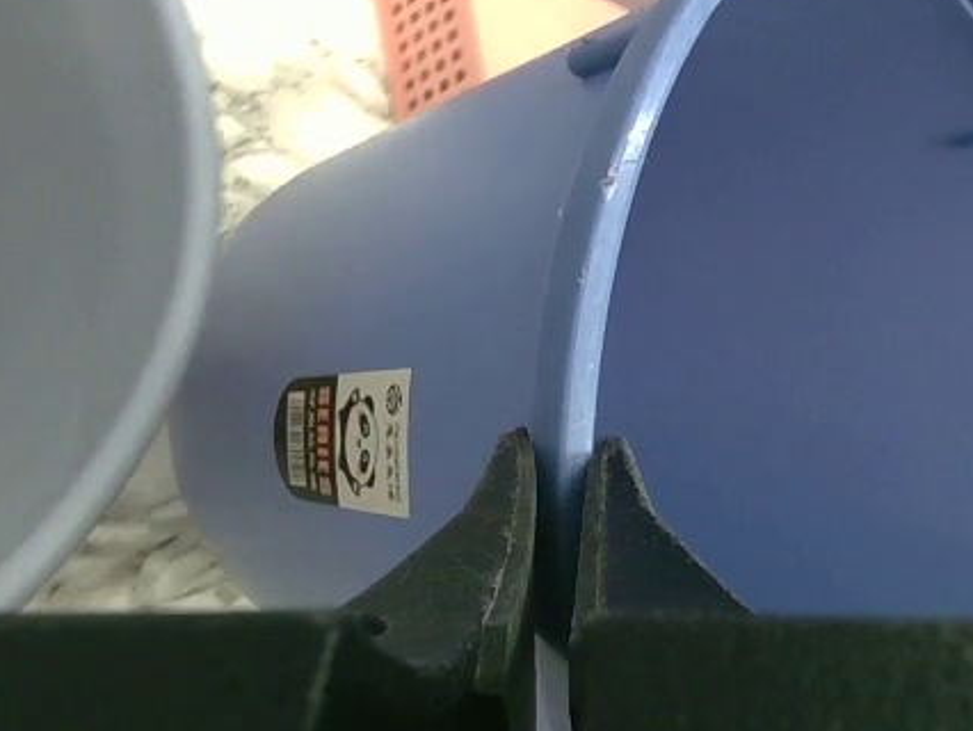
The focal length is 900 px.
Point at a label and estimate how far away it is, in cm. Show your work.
Position in the image: (341, 428)
Edges: (340, 504), (343, 374)
Size in pixels = √((343 − 340)² + (504 − 374)²) = 130 px
Real size ≈ 2.8 cm
Distance = focal length × real size ÷ size in pixels = 900 × 2.8 ÷ 130 = 19.4 cm
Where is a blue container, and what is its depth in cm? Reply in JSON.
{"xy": [761, 234], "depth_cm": 30.4}
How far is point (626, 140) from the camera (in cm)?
13.9
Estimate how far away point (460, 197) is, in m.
0.181
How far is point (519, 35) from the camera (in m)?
0.626
